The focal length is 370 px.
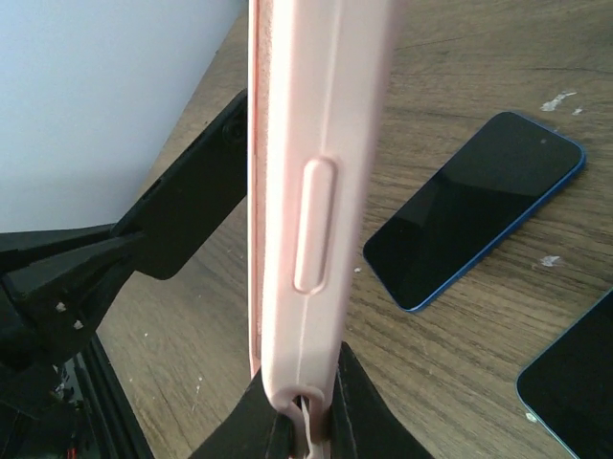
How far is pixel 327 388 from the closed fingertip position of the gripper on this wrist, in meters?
0.04

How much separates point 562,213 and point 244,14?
0.67m

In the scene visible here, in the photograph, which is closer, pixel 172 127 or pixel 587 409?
pixel 587 409

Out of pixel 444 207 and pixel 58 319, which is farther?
pixel 444 207

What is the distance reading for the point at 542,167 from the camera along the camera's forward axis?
0.23 m

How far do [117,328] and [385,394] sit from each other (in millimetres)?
428

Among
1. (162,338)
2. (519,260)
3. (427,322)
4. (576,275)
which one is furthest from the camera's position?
(162,338)

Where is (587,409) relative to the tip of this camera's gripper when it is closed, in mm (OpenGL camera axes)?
(132, -51, -79)

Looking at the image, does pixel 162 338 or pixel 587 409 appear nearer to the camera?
pixel 587 409

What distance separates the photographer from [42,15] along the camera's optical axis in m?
0.59

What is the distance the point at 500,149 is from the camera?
25.1 cm

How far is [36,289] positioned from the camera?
0.608ft

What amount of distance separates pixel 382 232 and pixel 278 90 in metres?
0.26

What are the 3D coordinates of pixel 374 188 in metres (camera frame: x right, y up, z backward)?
(0.060, 0.035, -0.321)

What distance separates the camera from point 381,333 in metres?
0.26

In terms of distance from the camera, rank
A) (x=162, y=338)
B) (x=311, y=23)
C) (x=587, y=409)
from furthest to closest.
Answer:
(x=162, y=338)
(x=587, y=409)
(x=311, y=23)

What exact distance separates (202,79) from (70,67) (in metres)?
0.22

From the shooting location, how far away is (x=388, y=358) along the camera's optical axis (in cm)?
25.4

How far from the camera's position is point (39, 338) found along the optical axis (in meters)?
0.19

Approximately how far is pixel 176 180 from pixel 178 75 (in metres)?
0.59

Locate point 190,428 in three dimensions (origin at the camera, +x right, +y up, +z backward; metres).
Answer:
(-0.109, -0.190, -0.352)

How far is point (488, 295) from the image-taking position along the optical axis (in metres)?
0.23

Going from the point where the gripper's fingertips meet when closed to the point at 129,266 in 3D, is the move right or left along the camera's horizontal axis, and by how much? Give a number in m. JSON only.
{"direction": "left", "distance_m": 0.113}

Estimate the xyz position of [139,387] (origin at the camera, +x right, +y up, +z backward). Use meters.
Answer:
(-0.194, -0.186, -0.434)

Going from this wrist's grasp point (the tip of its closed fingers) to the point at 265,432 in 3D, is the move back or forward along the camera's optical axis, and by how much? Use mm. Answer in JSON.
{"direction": "back", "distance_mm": 41}

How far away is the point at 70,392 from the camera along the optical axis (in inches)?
20.42

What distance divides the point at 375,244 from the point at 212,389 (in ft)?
0.69
